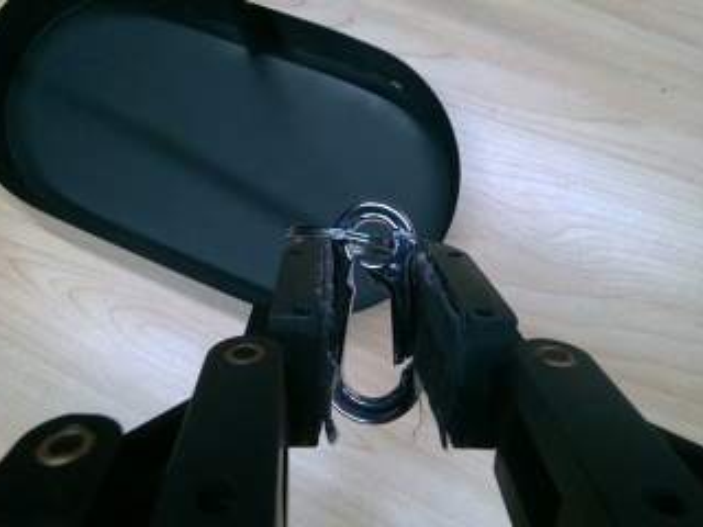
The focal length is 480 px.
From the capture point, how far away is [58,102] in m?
0.300

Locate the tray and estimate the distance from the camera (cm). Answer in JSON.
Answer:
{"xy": [1, 66], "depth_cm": 28.7}

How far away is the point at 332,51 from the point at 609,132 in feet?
0.543

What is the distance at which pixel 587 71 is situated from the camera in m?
0.280

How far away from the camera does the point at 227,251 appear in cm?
28.3

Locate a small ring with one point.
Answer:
(374, 242)

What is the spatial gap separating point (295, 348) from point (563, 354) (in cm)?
4.1

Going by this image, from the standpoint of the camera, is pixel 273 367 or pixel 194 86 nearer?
pixel 273 367

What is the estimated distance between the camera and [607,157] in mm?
274

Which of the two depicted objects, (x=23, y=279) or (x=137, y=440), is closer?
(x=137, y=440)

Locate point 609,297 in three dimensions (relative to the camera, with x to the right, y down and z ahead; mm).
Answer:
(141, 19, 265)

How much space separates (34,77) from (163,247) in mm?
143

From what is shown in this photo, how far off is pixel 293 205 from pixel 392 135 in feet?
0.235

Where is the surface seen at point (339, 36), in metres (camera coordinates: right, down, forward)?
(-0.007, -0.130, 0.272)

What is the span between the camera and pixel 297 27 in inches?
10.86

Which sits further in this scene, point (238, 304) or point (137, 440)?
point (238, 304)

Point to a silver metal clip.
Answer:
[367,400]

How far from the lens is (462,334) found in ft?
0.249

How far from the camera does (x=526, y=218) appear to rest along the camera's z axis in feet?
0.896

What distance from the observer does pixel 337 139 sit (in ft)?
0.935
